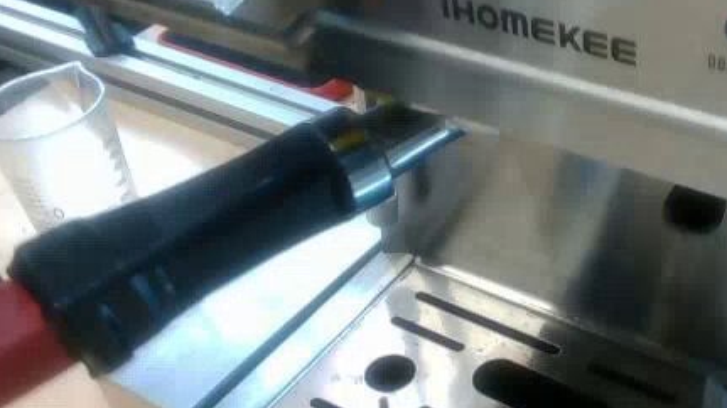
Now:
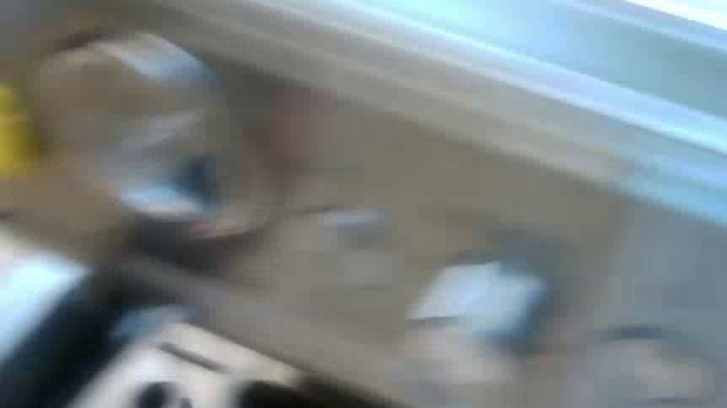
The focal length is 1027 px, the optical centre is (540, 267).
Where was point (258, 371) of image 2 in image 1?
[493, 349]
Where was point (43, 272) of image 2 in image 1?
hidden
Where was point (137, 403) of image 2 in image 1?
[367, 377]
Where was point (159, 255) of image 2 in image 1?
[494, 28]
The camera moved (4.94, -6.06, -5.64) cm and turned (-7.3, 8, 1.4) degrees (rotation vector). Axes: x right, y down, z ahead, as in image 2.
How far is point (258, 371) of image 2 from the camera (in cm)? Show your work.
In image 1: (493, 349)
Lens distortion: small
Without the rotation = (493, 349) rotated by (7.3, -8, -1.4) degrees = (348, 221)
Parallax in y = 221 - 371 = -150 px
Pixels from centre = 221 - 267 = -46 px
Depth = (focal length × move down - pixels from centre × move ahead) / parallax = (1027 × (-6.06) - (-46) × (-5.64)) / (-150) = (-6223.62 - 259.44) / (-150) = -6483.06 / (-150) = 43.2 cm
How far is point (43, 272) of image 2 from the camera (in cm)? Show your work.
In image 1: hidden, so can't triangulate
Depth by eye ≈ 47.6 cm
